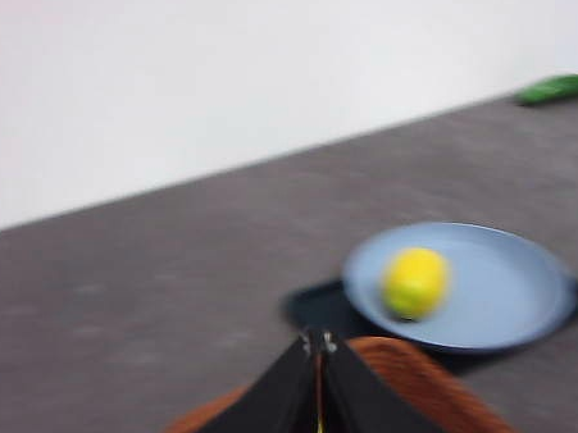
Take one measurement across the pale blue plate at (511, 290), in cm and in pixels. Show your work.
Physical size ≈ 23.1 cm
Edge pixels: (345, 287), (573, 287)
Size in pixels = 573 - 345 = 228 px
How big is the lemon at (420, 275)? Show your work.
Physical size ≈ 7.1 cm
Edge pixels: (391, 311), (438, 254)
Size in pixels = sqrt((438 - 391)^2 + (311 - 254)^2) = 74 px
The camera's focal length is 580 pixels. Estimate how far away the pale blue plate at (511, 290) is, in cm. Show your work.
Depth = focal length * physical size / size in pixels = 580 * 23.1 / 228 = 58.8 cm
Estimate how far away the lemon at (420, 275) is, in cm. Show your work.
Depth = focal length * physical size / size in pixels = 580 * 7.1 / 74 = 55.6 cm
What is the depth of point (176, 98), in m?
0.792
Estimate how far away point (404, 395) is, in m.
0.423
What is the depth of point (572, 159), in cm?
86.1
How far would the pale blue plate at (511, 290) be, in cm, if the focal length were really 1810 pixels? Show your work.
Depth = focal length * physical size / size in pixels = 1810 * 23.1 / 228 = 183.4 cm
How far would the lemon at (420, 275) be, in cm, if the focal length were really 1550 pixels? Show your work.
Depth = focal length * physical size / size in pixels = 1550 * 7.1 / 74 = 148.7 cm
